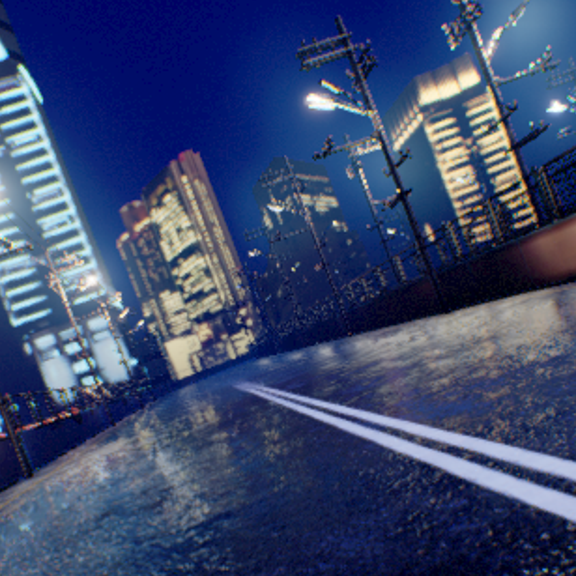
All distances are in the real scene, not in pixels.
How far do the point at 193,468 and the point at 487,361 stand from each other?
360 centimetres

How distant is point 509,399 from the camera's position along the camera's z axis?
455 centimetres

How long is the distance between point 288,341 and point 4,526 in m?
46.6

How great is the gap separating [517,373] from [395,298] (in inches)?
752

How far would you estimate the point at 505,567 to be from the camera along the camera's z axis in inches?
79.8

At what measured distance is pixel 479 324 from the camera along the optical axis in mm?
11504

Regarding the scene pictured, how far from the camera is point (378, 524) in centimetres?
288

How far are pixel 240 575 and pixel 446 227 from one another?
55.1ft

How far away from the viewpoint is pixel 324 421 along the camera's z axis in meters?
6.74

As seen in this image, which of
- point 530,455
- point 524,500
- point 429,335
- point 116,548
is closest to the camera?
point 524,500

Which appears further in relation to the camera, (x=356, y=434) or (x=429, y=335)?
(x=429, y=335)

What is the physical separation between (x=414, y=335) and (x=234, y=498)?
36.2ft

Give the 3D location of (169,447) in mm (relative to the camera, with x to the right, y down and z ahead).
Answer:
(-2086, 2865, 10155)

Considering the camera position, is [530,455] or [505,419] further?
[505,419]

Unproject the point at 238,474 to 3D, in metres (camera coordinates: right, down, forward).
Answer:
(-0.47, 1.81, 5.51)

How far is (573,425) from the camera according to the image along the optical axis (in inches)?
132

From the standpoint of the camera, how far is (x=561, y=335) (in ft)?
21.8

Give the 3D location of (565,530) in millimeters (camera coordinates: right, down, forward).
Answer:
(1032, 913, 2153)

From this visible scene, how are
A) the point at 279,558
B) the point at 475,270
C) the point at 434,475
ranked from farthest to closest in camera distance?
1. the point at 475,270
2. the point at 434,475
3. the point at 279,558

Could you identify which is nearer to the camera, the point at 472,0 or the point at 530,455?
the point at 530,455

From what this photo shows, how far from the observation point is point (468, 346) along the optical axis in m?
8.70

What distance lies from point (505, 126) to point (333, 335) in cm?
1983

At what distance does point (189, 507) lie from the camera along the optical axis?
4823 millimetres
